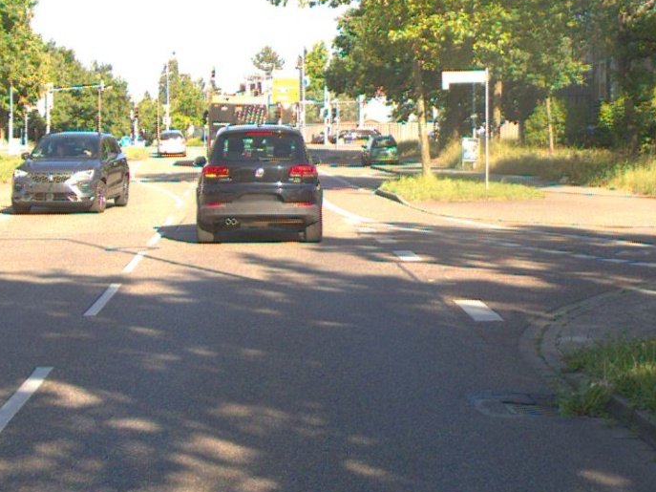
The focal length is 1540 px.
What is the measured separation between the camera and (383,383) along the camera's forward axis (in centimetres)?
1002

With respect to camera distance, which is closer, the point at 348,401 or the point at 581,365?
the point at 348,401

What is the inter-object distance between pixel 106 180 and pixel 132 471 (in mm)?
24527

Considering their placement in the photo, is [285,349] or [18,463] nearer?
[18,463]

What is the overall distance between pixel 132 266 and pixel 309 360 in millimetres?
8077

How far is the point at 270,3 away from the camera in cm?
4133

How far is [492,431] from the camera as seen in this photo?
8406 millimetres

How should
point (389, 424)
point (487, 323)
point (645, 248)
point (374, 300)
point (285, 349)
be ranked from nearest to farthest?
point (389, 424) → point (285, 349) → point (487, 323) → point (374, 300) → point (645, 248)

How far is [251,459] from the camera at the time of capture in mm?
7607

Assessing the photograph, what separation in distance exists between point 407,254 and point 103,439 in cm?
1240

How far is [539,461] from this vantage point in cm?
766

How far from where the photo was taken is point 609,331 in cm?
1273

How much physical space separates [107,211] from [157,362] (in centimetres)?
2133

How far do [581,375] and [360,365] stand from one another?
5.99 ft

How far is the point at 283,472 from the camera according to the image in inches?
291

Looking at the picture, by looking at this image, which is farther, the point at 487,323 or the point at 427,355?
the point at 487,323

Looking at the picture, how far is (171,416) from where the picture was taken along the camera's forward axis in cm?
886

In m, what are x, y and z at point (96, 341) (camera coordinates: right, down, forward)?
(-1.78, 0.69, 11.85)

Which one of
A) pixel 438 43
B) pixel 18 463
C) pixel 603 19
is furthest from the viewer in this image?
pixel 603 19

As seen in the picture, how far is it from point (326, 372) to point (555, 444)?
8.54 feet

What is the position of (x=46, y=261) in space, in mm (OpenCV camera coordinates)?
(-3606, 186, 19671)

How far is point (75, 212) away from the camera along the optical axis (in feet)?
106

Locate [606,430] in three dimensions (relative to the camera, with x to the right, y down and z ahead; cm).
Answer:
(153, 97, 862)
